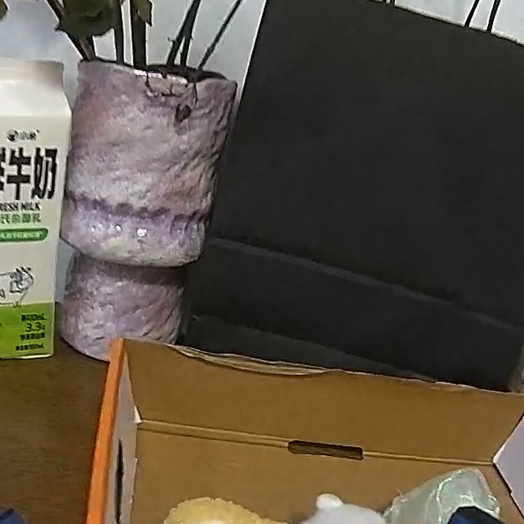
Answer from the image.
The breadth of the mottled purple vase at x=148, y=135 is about 0.11m.
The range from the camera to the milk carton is 0.43m.
